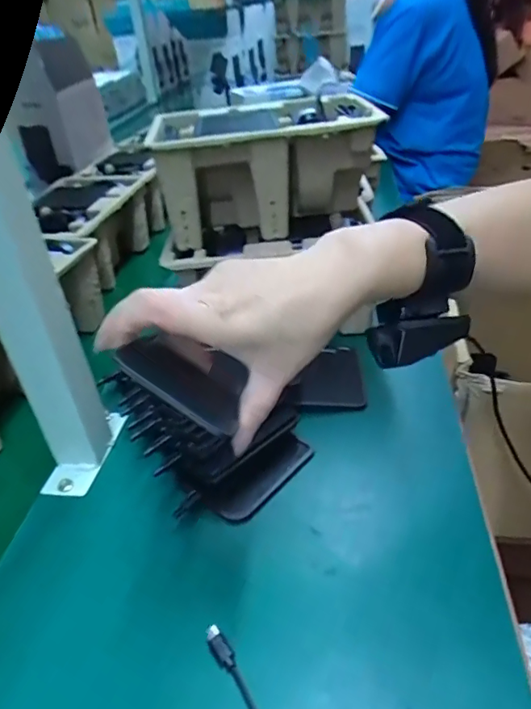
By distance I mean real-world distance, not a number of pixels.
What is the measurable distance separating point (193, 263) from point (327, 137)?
172 millimetres

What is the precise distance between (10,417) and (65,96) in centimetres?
62.0

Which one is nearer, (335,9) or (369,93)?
(369,93)

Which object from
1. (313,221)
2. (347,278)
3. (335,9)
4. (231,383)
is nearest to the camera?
(347,278)

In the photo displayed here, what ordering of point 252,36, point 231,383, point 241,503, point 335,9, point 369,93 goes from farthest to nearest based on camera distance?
1. point 252,36
2. point 335,9
3. point 369,93
4. point 241,503
5. point 231,383

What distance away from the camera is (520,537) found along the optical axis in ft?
1.733

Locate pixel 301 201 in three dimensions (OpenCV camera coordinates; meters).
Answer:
(0.039, -0.164, 0.557)

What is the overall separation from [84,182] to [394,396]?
602 millimetres

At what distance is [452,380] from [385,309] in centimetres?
18.5

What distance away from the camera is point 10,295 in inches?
13.98

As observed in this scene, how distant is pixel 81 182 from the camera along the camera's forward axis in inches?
31.94

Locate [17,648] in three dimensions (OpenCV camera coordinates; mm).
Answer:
(-159, 188, 333)

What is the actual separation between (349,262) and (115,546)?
266mm

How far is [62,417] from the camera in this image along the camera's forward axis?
0.417m

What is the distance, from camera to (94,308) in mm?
644

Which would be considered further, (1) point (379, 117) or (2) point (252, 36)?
(2) point (252, 36)

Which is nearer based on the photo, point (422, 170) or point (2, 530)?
point (2, 530)

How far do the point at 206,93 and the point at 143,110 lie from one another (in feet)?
1.469

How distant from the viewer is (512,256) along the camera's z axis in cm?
38.9

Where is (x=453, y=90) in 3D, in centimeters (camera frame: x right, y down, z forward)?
(38.3, -53.9, 105.7)

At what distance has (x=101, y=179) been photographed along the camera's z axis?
808 millimetres

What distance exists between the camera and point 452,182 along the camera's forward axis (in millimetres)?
1203

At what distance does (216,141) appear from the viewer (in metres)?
0.464
